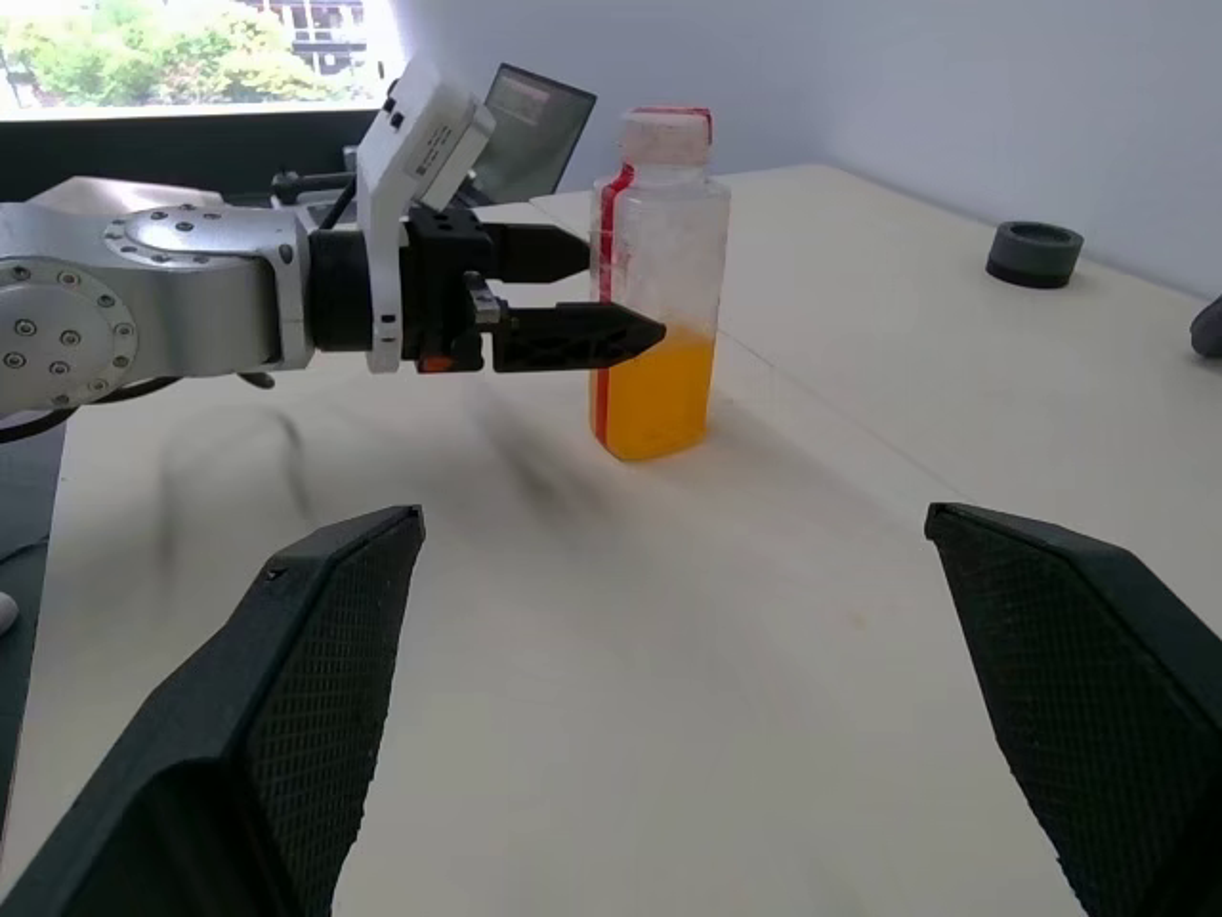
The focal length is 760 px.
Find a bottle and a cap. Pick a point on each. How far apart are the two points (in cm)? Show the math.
Bottle: pixel (659, 224), depth ≈ 32.2 cm
Cap: pixel (663, 134), depth ≈ 31.2 cm
Offset in the image plane ≈ 3.4 cm
Depth offset = 32.2 - 31.2 = 1.0 cm
Total distance = sqrt(offset in the image plane^2 + depth offset^2) = sqrt(3.4^2 + 1.0^2) = 3.5 cm
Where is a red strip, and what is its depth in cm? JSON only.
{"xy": [625, 176], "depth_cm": 32.6}
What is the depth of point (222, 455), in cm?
37.3
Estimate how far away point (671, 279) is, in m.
0.336
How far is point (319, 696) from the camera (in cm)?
6.8
